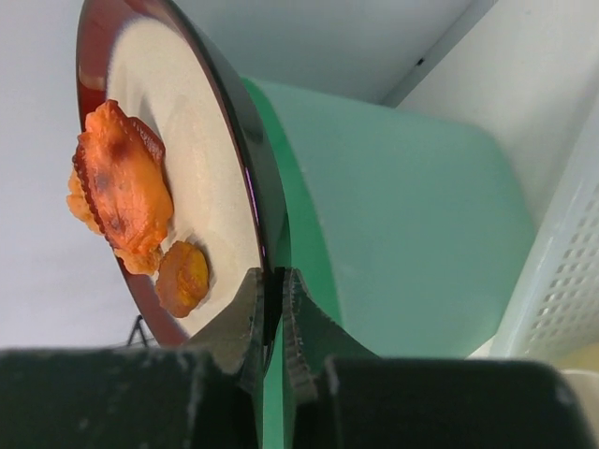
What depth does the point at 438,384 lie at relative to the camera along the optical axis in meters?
0.033

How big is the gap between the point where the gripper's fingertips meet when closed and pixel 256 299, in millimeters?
43

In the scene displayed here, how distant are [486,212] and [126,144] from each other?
25.3 cm

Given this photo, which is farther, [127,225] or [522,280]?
[522,280]

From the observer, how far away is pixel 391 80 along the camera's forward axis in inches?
16.74

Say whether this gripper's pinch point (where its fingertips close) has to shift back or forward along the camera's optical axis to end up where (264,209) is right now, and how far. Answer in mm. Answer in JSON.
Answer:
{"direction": "back", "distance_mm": 31}

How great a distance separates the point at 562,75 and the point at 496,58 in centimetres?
5.5

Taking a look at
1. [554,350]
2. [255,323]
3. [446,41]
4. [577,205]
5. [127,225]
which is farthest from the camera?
[446,41]

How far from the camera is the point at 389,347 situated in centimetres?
21.7

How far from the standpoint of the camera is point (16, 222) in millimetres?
382

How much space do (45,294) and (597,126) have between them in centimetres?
60.7

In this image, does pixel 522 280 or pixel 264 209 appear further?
pixel 522 280

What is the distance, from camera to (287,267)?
0.133 metres

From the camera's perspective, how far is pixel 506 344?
0.880 feet

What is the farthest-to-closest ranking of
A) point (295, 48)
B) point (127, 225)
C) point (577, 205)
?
point (295, 48) > point (577, 205) > point (127, 225)

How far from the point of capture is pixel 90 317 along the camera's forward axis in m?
0.658

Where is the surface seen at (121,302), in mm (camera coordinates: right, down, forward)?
(-302, 132, 665)

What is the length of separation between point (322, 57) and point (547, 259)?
9.37 inches

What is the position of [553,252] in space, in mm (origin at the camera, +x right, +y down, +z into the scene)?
(152, 17, 249)

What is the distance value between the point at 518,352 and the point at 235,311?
0.788 ft

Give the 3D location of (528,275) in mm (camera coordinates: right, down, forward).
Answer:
(142, 32, 256)

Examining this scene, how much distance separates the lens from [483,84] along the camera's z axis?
0.364 meters

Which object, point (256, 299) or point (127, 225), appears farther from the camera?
point (127, 225)

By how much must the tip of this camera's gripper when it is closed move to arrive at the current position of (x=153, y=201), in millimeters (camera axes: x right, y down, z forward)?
(-58, -30, 33)

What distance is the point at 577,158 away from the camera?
0.769 feet

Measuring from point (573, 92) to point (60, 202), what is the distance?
0.458 meters

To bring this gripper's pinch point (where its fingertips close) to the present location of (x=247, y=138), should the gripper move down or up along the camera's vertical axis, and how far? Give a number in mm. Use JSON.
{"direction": "up", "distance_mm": 44}
